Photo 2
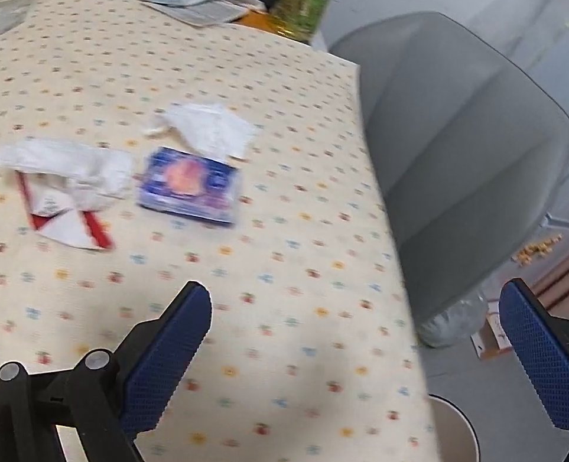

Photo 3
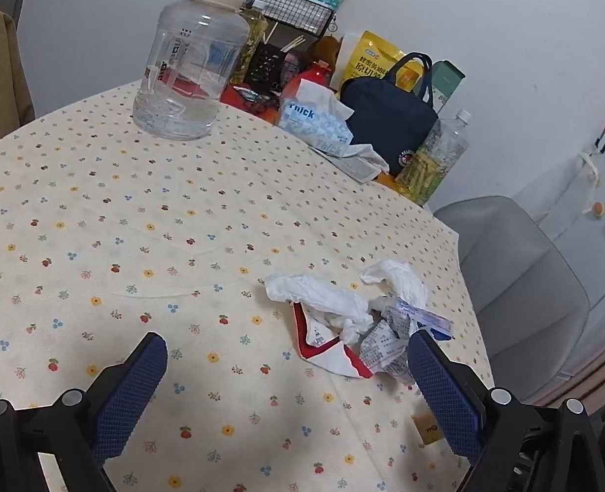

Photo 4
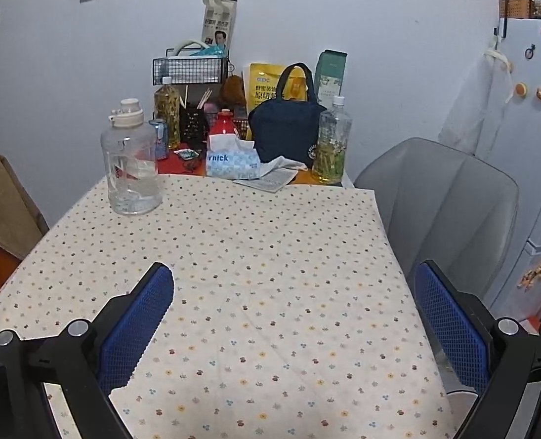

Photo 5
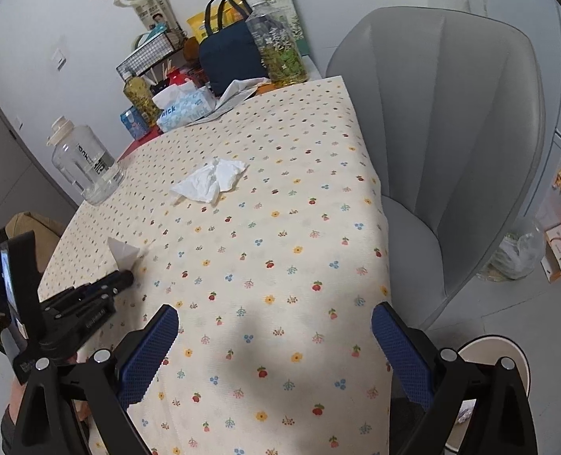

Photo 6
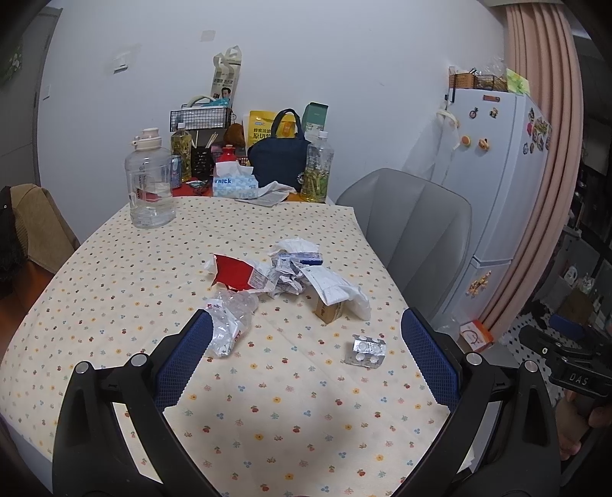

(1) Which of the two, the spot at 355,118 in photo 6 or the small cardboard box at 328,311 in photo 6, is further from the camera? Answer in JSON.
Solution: {"estimate": "spot at 355,118 in photo 6"}
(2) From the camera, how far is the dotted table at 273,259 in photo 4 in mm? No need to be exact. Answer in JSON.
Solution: {"estimate_mm": 519}
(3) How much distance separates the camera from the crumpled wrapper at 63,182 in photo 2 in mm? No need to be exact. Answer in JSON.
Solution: {"estimate_mm": 210}
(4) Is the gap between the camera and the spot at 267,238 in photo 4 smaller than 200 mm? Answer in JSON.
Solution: {"estimate": false}
